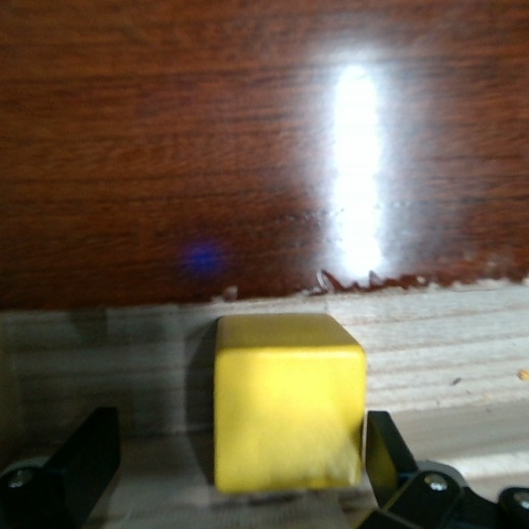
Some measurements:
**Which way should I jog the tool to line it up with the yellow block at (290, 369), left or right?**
right

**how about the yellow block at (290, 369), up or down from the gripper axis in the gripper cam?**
up

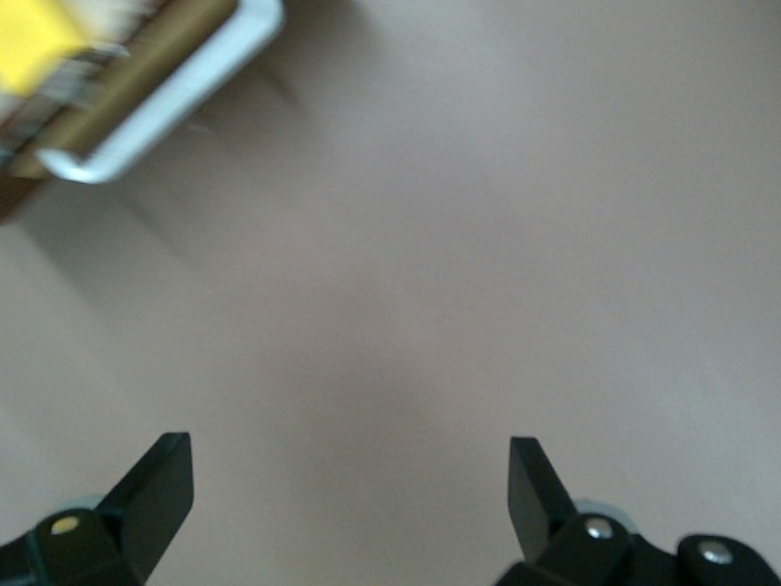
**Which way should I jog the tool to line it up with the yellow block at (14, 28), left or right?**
left

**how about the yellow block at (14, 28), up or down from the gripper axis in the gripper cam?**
up

